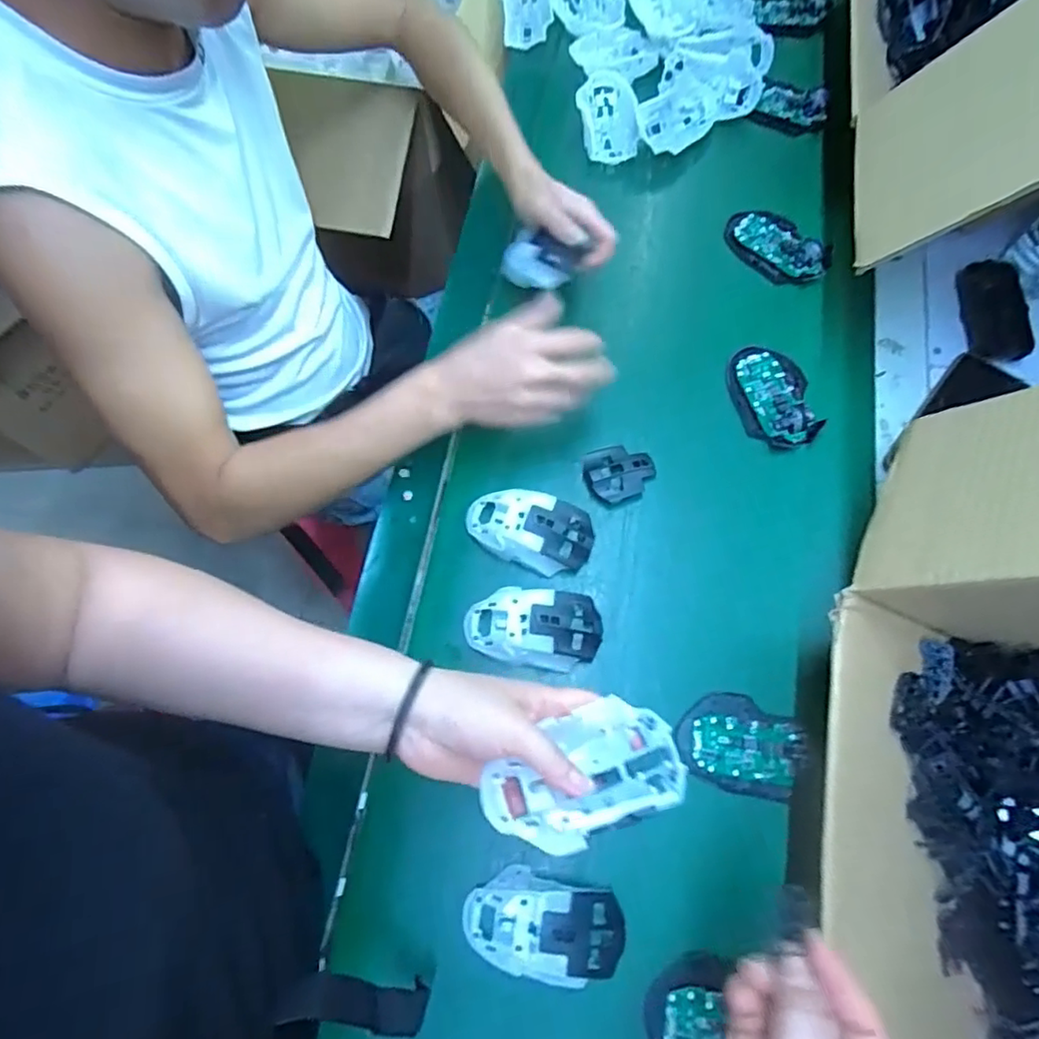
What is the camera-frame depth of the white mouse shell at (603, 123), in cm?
72.9
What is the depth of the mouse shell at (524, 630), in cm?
52.2
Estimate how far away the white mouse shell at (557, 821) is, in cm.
35.5
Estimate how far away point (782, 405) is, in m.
0.593
